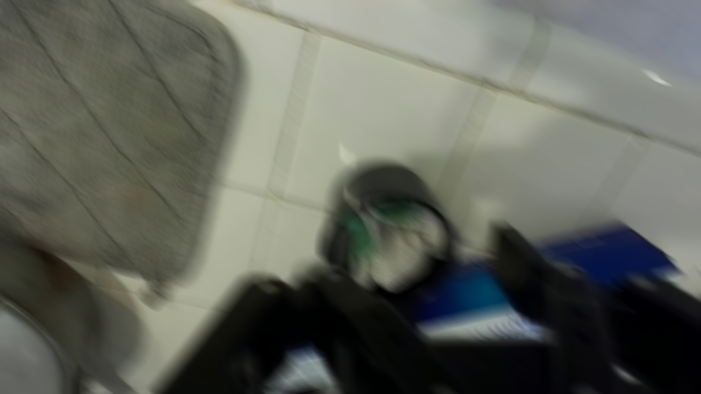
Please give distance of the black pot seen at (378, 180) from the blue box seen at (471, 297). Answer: 10.6 centimeters.
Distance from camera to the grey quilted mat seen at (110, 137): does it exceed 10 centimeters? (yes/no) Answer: Yes.
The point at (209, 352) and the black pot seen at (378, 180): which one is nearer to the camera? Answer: The point at (209, 352).
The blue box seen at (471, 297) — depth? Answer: 27.5 centimeters.
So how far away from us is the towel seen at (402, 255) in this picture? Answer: 25.8 centimeters.
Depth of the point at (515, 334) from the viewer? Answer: 27.0 centimeters.
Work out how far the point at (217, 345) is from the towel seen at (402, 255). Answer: 17.8 centimeters.
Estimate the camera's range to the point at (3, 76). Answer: 23.8 centimeters.
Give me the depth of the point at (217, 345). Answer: 9.2 centimeters.
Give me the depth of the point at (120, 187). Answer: 27.3 centimeters.
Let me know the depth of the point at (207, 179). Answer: 27.8 centimeters.
